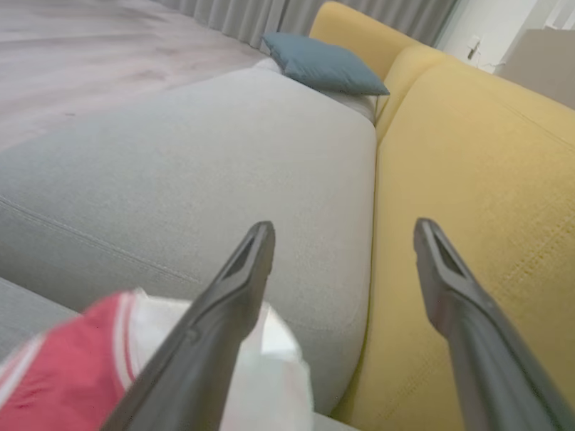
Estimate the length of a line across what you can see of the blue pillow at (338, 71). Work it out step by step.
Actual size ≈ 50.0 cm
Endpoints: (270, 50), (383, 85)
Size in pixels = √((383 - 270)² + (85 - 50)²) = 118 px
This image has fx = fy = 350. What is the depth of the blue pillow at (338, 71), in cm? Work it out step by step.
Depth = focal length · actual size / size in pixels = 350 · 50.0 / 118 = 148.3 cm
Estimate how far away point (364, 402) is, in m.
0.450
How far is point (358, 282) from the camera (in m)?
0.530
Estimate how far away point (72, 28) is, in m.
1.821
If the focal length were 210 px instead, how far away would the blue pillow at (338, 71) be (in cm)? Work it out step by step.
Depth = focal length · actual size / size in pixels = 210 · 50.0 / 118 = 89.0 cm
